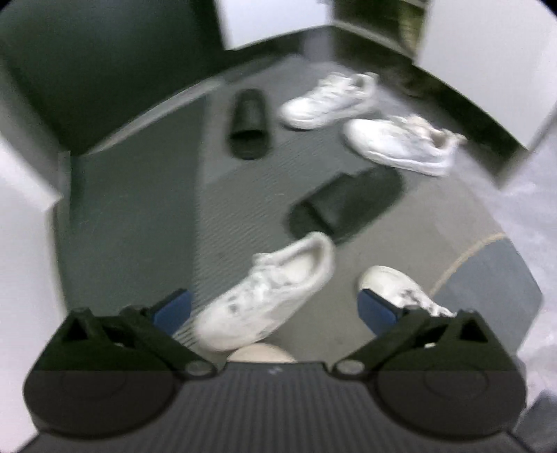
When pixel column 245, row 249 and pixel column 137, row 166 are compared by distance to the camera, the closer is pixel column 245, row 249.
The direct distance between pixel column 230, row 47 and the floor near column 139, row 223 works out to 55.4cm.
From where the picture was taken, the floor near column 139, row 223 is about 57.8cm away.
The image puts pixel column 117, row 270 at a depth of 52.7cm.
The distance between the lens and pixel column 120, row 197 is 62.2cm.
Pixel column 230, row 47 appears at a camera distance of 60.9cm.
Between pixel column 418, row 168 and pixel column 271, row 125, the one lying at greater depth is pixel column 271, row 125.
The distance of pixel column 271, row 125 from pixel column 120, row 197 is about 46.6cm.
